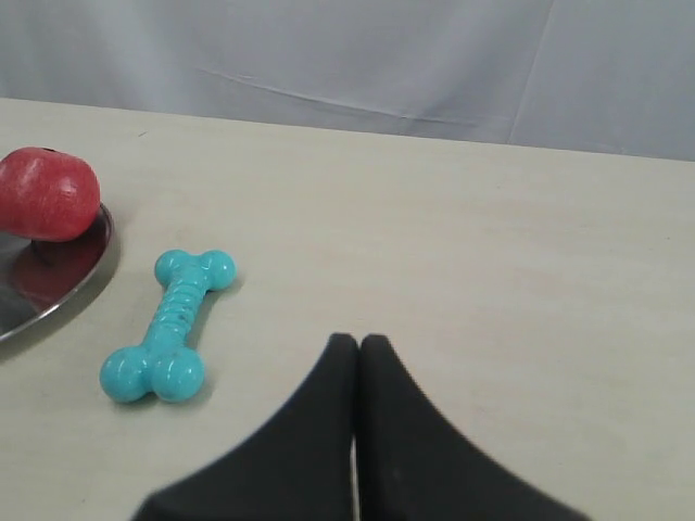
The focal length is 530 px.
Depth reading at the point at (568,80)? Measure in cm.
87.1 centimetres
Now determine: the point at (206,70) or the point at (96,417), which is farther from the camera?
The point at (206,70)
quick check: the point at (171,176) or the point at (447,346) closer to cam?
The point at (447,346)
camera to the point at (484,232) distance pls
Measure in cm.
48.5 centimetres
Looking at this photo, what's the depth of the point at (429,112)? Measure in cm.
93.6 centimetres
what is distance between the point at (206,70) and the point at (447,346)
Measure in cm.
73.4 centimetres
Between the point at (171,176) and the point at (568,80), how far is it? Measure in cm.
65.2 centimetres
